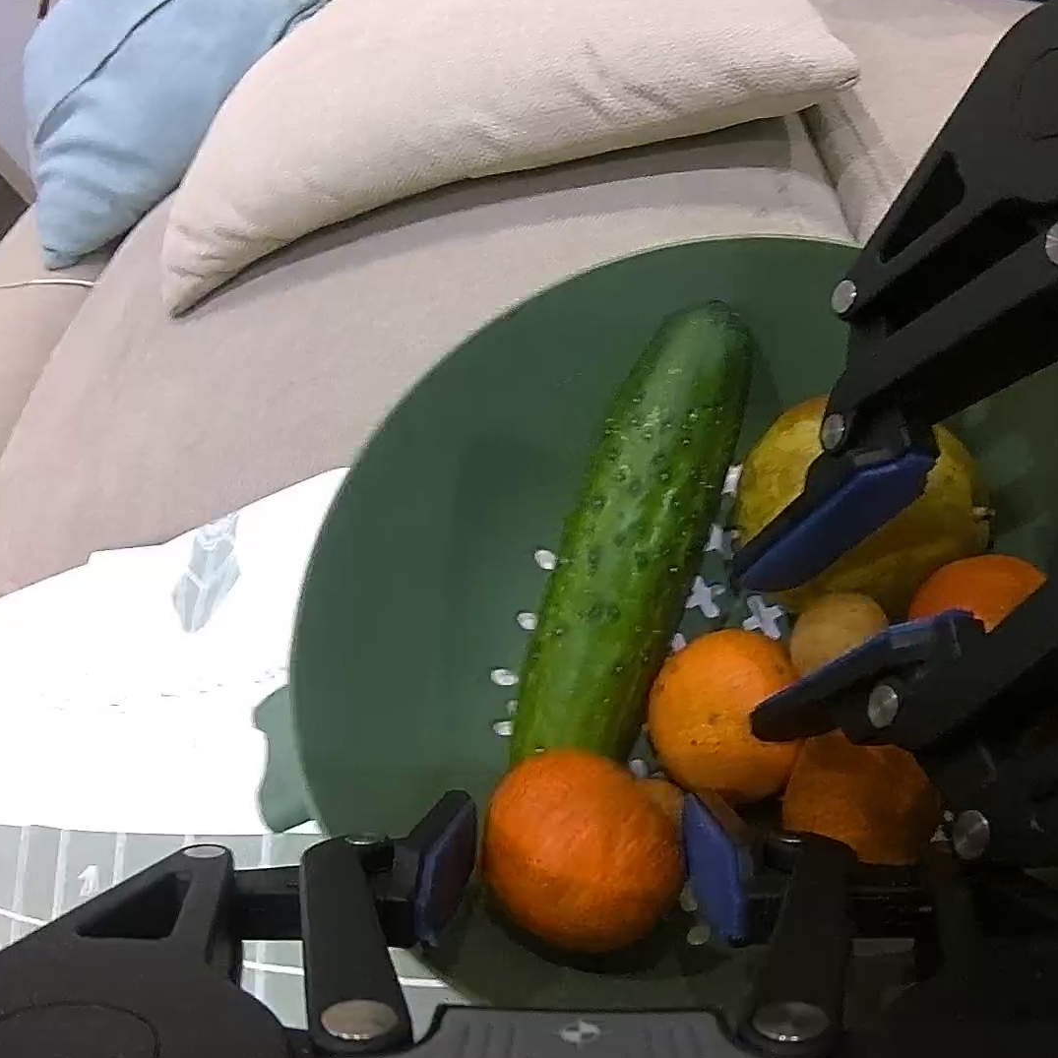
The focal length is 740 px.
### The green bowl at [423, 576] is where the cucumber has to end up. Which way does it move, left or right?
left

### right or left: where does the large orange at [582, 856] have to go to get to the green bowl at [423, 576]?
left

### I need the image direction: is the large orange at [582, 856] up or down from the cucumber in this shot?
down

